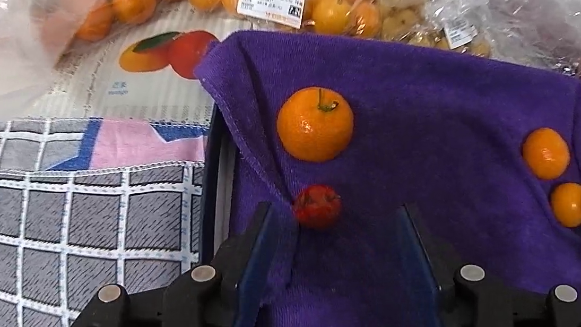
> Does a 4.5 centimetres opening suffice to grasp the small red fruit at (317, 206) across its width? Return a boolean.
True
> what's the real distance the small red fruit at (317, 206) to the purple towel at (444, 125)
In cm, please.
12.0 centimetres.
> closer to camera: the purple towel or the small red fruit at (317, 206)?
The small red fruit.
